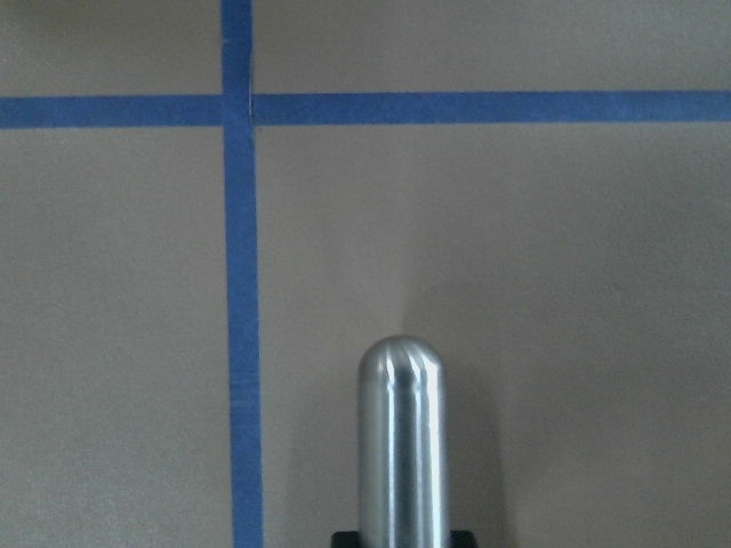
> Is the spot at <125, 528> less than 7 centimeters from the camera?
no
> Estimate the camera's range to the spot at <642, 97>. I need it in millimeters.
Estimated at 166 millimeters.
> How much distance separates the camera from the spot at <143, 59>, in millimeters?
I'd say 164 millimeters.
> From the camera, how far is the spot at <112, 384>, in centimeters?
Roughly 16.9 centimeters from the viewpoint.
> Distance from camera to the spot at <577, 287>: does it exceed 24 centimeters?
no
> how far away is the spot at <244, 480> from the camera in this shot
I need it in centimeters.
Close to 17.1 centimeters.
